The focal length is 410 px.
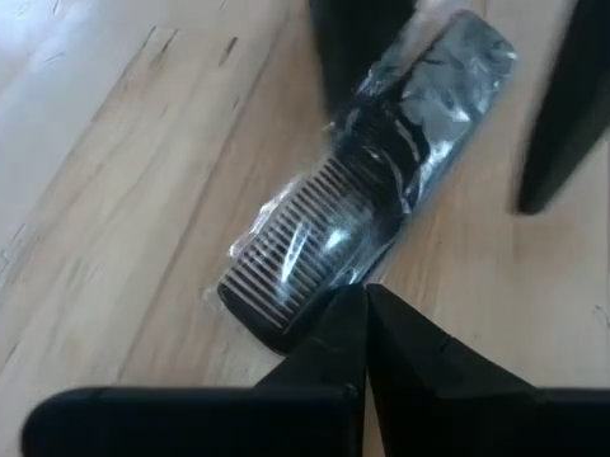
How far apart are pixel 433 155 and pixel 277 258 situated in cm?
5.5

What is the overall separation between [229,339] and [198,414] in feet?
0.258

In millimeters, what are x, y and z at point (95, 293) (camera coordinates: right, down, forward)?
(-60, 19, 123)

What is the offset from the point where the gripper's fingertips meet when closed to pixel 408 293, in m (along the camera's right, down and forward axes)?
(0.010, -0.003, 0.001)

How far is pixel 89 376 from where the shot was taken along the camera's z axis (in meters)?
0.112

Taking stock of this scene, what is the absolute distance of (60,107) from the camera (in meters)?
0.158

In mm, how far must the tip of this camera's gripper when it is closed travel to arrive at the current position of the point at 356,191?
32

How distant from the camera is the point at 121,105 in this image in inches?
6.09

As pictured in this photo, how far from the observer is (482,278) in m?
0.108

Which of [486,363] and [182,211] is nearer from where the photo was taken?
[486,363]

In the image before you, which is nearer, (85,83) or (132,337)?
(132,337)

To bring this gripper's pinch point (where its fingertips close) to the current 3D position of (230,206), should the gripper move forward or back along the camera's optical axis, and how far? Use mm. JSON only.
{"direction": "forward", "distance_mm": 21}

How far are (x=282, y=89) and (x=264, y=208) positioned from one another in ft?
0.160

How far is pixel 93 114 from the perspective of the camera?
154mm

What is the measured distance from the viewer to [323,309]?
108 millimetres

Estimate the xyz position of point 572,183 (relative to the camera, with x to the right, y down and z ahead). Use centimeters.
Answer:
(8.0, -1.4, 11.7)

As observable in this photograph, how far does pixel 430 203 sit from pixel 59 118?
0.445ft

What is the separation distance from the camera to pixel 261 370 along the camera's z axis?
0.106 meters

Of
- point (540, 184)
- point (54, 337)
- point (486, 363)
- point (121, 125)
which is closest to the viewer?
point (486, 363)

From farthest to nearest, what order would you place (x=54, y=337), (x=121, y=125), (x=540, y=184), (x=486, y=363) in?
(x=121, y=125), (x=54, y=337), (x=540, y=184), (x=486, y=363)

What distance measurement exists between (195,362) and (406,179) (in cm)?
7.6

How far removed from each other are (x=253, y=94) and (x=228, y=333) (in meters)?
0.084

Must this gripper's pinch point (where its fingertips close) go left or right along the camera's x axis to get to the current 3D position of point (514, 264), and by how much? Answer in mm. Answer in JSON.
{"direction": "right", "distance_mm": 40}

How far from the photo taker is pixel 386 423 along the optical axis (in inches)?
3.19

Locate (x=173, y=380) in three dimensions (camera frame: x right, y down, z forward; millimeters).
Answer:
(-34, 39, 109)

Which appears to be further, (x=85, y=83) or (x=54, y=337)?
(x=85, y=83)

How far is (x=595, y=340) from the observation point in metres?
0.098
